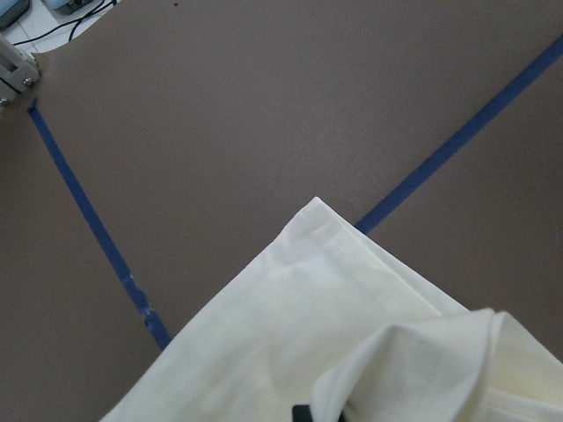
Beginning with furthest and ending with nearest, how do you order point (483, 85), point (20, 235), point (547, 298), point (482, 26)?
point (20, 235), point (482, 26), point (483, 85), point (547, 298)

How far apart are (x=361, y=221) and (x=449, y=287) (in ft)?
0.210

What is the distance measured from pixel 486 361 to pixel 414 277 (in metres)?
0.057

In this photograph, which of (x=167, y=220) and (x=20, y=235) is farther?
(x=20, y=235)

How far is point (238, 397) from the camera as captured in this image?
23.1cm

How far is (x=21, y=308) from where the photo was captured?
0.316 meters

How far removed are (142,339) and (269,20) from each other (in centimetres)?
28.9

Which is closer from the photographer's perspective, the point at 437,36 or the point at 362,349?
the point at 362,349

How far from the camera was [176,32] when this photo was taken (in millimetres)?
406

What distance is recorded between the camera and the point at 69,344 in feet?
0.944

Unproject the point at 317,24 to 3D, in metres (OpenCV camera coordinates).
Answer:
(0.029, -0.159, 0.348)

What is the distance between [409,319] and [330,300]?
4.5 centimetres

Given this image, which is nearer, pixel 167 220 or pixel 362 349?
pixel 362 349

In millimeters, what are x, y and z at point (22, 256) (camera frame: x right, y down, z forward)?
(-218, 39, 340)

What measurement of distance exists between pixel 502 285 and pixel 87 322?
0.889 feet

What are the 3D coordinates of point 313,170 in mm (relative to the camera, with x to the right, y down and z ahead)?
(22, -27, 286)

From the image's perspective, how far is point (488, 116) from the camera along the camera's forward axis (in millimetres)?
262

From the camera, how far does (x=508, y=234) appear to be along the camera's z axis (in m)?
0.228

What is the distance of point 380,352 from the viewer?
219 mm

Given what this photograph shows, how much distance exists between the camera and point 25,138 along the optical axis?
0.409 m

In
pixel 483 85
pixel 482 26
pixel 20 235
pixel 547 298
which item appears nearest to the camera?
pixel 547 298

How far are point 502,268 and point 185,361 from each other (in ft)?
0.631

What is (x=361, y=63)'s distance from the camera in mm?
314
